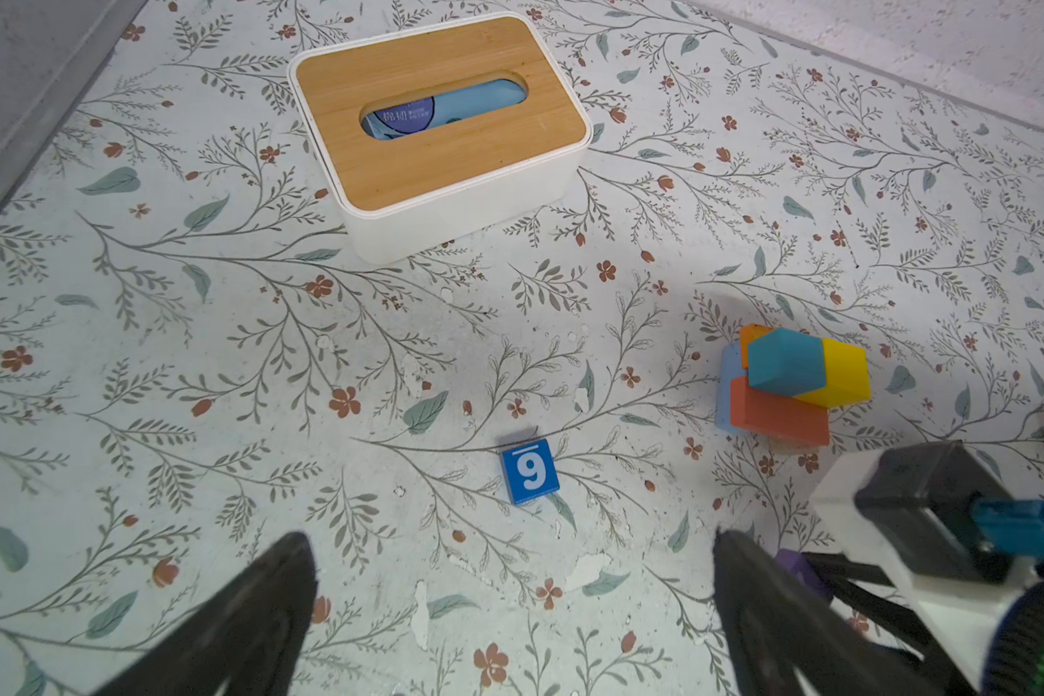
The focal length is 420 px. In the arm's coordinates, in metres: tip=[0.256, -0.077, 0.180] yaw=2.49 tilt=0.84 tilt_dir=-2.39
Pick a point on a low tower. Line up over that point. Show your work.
Low tower: pixel (794, 386)
Spot straight below the gripper: (461, 512)
Gap right in the image ≈ 0.193 m
Gap up in the image ≈ 0.065 m
Image right, in the arm's axes = (cos(yaw), sin(yaw)) = (cos(2.49), sin(2.49)) = (-0.795, 0.606)
Image up, in the arm's axes = (-sin(yaw), cos(yaw)) = (-0.606, -0.795)
Move = gap right × image right + gap up × image up = 0.193 × (-0.795, 0.606) + 0.065 × (-0.606, -0.795) = (-0.193, 0.065) m
Target = tip + move = (0.256, -0.077) + (-0.193, 0.065) = (0.063, -0.012) m
Distance to move = √((-0.193)² + 0.065²) = 0.204 m
Lined up before the move (within 0.02 m)? 0.204 ≥ 0.02, so no
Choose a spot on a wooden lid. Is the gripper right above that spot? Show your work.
Wooden lid: pixel (438, 131)
Spot straight below the gripper: (461, 512)
Gap right in the image ≈ -0.026 m
Gap up in the image ≈ 0.214 m
Image right, in the arm's axes = (cos(yaw), sin(yaw)) = (cos(2.49), sin(2.49)) = (-0.795, 0.606)
Image up, in the arm's axes = (-sin(yaw), cos(yaw)) = (-0.606, -0.795)
Move = gap right × image right + gap up × image up = -0.026 × (-0.795, 0.606) + 0.214 × (-0.606, -0.795) = (-0.109, -0.186) m
Target = tip + move = (0.256, -0.077) + (-0.109, -0.186) = (0.147, -0.263) m
Distance to move = √((-0.109)² + (-0.186)²) = 0.216 m
Lined up (within 0.02 m)? 0.216 ≥ 0.02, so no
